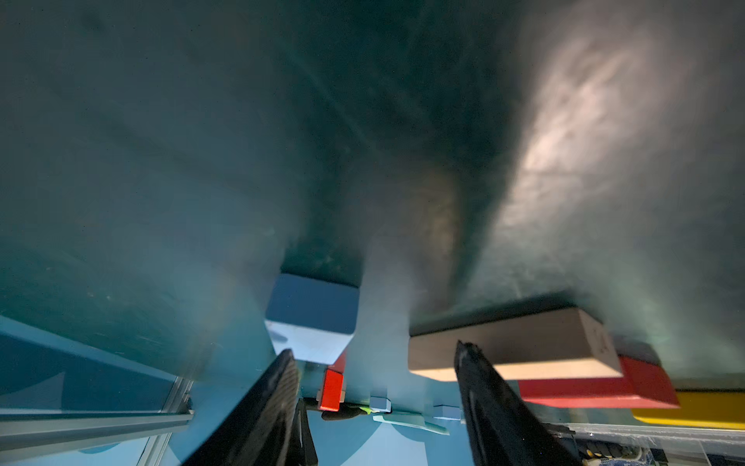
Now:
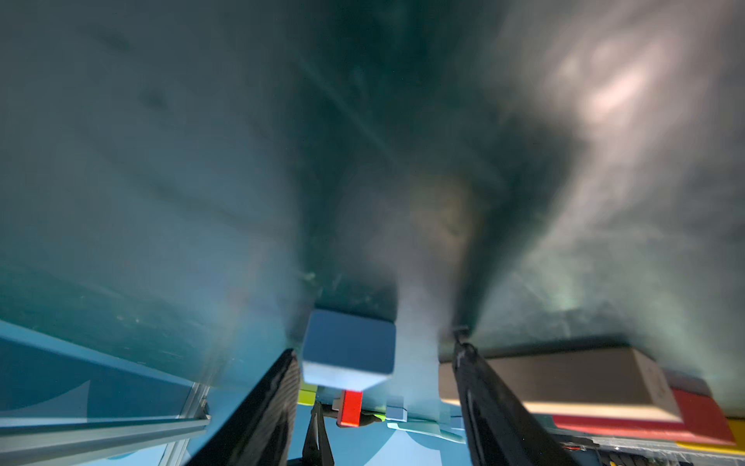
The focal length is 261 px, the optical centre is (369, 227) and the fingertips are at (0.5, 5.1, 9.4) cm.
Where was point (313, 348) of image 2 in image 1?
[276, 311]
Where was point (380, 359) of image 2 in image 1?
[342, 321]
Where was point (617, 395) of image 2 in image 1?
[563, 353]
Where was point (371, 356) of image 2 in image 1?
[333, 318]
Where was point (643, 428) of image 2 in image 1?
[596, 394]
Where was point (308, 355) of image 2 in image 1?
[270, 316]
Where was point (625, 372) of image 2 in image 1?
[571, 331]
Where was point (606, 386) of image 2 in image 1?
[554, 345]
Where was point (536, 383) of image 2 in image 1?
[494, 348]
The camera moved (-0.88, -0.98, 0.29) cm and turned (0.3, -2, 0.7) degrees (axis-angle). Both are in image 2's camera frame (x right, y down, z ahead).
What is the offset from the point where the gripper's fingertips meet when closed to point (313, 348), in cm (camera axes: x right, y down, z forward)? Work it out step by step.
In image 1: (276, 311)
Lens distortion: small
With the camera's turn undone = (276, 311) rotated by (-0.3, 2, -0.7) degrees = (287, 313)
Parallax in y = 313 - 348 = -35 px
Pixels from centre = 313 - 227 = 86 px
Depth = (focal length * move down - pixels from centre * move ahead) / parallax = (261 * (-0.98) - 86 * 0.29) / (-35) = (-255.78 - 24.94) / (-35) = -280.72 / (-35) = 8.0 cm
Right of the camera: about -1.7 cm
Down from the camera: about 3.5 cm
From the fingertips = (right, down, depth) - fingertips = (-1.7, 3.5, 8.0) - (0.5, 5.1, 9.4) = (-2.2, -1.6, -1.4) cm
Would the fingertips close on that exact spot? no
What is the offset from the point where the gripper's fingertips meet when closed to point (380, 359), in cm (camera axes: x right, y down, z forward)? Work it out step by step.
In image 1: (342, 321)
Lens distortion: small
With the camera's turn undone = (342, 321) rotated by (-0.3, 2, -0.7) degrees = (352, 323)
Parallax in y = 323 - 359 = -36 px
Pixels from centre = 323 - 227 = 96 px
Depth = (focal length * move down - pixels from centre * move ahead) / parallax = (261 * (-0.98) - 96 * 0.29) / (-36) = (-255.78 - 27.84) / (-36) = -283.62 / (-36) = 7.9 cm
Right of the camera: about 0.3 cm
Down from the camera: about 3.7 cm
From the fingertips = (right, down, depth) - fingertips = (0.3, 3.7, 7.9) - (0.5, 5.1, 9.4) = (-0.2, -1.4, -1.5) cm
Would the fingertips close on that exact spot? no
